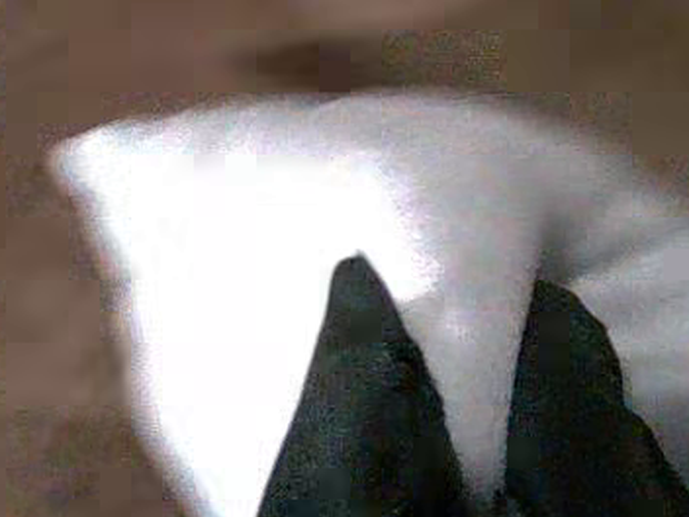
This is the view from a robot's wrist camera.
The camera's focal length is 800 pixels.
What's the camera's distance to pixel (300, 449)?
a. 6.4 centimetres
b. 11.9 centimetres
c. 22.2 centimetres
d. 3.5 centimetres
a. 6.4 centimetres
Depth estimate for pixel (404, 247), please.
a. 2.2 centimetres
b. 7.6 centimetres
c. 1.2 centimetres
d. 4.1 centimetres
b. 7.6 centimetres
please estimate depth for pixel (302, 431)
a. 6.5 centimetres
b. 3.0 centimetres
a. 6.5 centimetres
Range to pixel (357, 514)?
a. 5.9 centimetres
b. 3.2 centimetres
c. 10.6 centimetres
a. 5.9 centimetres
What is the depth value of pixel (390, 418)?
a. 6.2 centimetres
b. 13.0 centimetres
a. 6.2 centimetres
